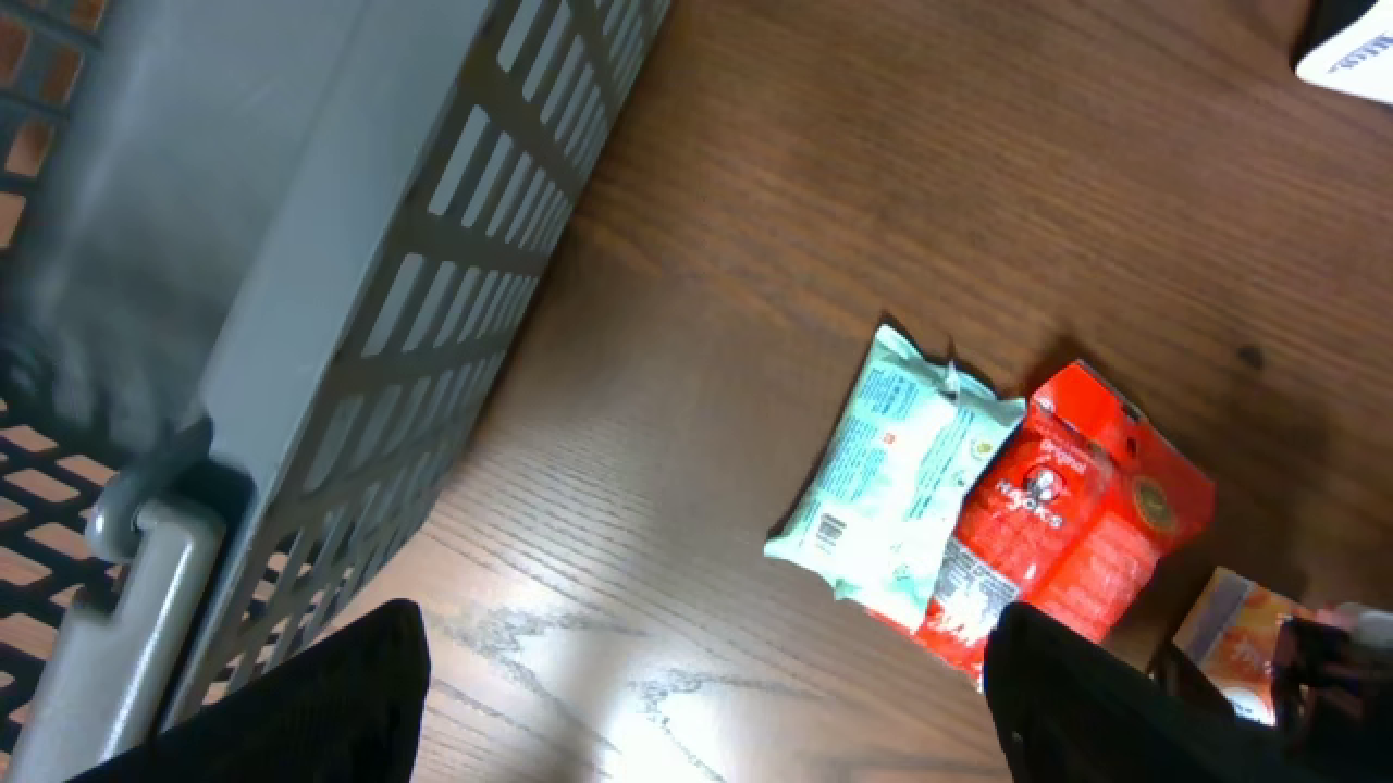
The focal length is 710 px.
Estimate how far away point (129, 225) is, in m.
0.348
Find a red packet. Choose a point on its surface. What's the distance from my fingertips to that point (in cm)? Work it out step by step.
Where the fingertips would meet: at (695, 641), depth: about 9.5 cm
Red packet: at (1091, 499), depth: about 33.5 cm
Ahead = object depth - fingertip depth = 33.5 - 9.5 = 24.0 cm
Right of the fingertips: about 18.7 cm
Down from the fingertips: about 1.8 cm
Distance = sqrt(ahead^2 + right^2 + down^2) = sqrt(24.0^2 + 18.7^2 + 1.8^2) = 30.5 cm
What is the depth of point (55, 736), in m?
0.099
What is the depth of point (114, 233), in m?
0.348
